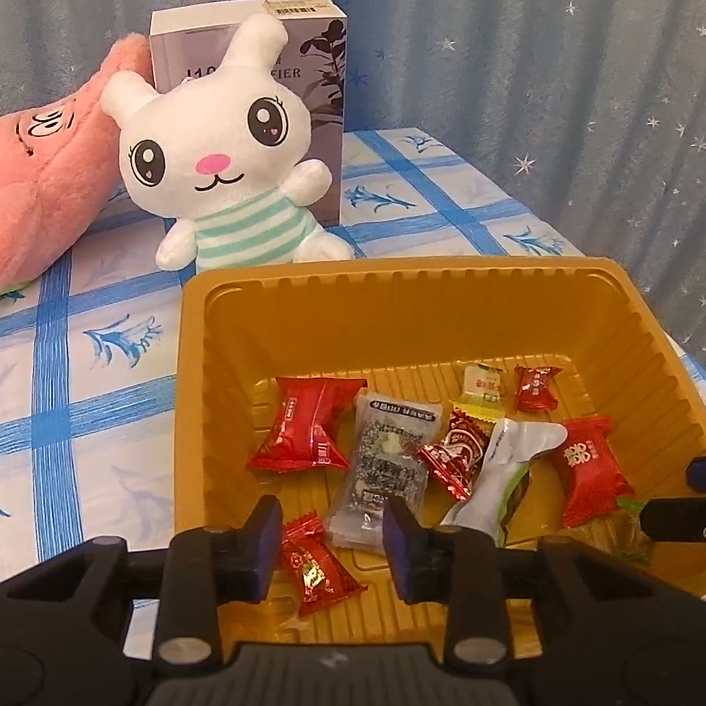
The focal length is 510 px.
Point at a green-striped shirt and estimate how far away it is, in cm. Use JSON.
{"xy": [262, 229], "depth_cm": 29.1}
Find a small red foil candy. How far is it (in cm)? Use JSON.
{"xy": [299, 440], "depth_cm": 24.6}
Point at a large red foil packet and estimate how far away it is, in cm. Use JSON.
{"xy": [591, 476], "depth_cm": 24.3}
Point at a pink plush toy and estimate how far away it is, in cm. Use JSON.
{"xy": [29, 181], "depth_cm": 29.3}
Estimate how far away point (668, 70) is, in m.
0.510
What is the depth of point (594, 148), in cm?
56.2
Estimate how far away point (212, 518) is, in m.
0.188
